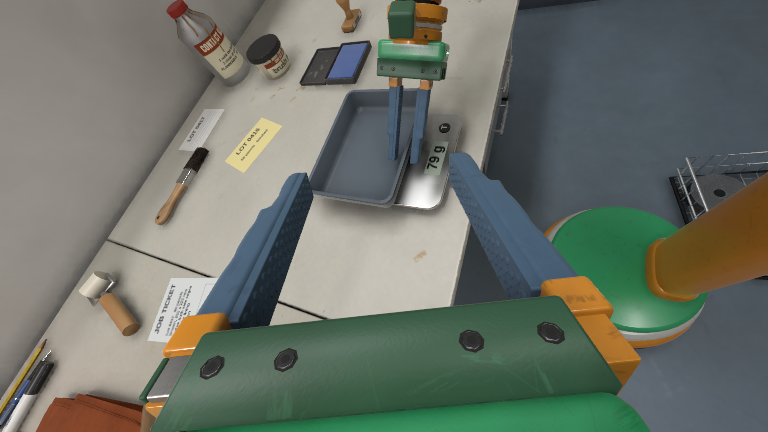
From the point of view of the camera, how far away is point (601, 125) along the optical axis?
3.832 ft

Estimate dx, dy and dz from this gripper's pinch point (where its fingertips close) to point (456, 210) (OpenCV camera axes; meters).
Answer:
(0.105, 0.016, 0.235)

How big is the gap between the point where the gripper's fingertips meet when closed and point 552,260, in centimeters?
10.5

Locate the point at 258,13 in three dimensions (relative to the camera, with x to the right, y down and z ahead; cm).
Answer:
(-38.3, -61.8, 87.2)

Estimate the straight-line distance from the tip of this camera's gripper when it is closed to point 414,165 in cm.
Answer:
27.7

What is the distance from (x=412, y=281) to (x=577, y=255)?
68.2 cm

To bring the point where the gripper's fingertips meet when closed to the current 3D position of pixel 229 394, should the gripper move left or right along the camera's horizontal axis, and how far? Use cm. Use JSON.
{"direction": "left", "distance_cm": 2.6}

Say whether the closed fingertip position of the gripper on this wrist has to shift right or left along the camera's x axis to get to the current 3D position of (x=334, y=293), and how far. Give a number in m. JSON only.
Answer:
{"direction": "left", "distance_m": 0.068}

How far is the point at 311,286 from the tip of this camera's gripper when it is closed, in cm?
30.5

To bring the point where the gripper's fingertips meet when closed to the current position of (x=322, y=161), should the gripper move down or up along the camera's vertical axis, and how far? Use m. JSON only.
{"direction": "up", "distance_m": 0.064}

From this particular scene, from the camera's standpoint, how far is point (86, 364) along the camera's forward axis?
0.497m

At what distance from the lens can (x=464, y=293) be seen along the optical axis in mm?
1063

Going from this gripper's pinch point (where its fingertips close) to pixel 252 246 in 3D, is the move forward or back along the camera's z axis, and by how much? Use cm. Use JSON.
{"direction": "back", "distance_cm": 5.9}

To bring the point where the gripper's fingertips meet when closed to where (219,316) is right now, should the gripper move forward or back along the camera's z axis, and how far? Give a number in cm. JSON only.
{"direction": "back", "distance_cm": 8.8}

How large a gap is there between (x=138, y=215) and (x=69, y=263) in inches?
6.19

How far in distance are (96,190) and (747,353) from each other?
1.673m

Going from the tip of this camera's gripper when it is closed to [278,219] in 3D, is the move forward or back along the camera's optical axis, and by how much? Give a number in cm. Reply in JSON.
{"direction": "back", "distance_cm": 4.3}

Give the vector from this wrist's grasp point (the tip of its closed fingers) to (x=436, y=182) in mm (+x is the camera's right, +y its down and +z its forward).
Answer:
(78, -25, 243)

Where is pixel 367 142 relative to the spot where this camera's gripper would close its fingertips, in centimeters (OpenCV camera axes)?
(-2.5, -10.1, 31.5)

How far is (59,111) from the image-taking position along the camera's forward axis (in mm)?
553
